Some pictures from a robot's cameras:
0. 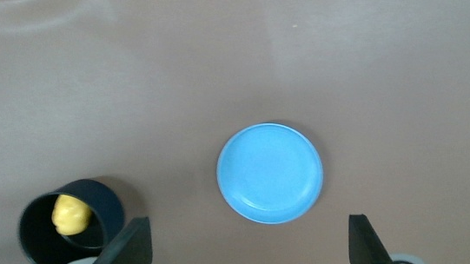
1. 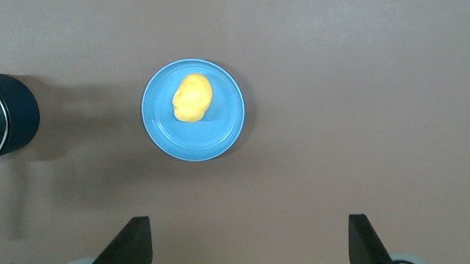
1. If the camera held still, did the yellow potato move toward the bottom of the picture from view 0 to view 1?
no
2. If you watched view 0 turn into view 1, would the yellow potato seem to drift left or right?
right
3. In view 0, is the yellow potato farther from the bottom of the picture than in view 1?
no
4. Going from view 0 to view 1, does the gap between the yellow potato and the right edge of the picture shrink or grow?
shrink
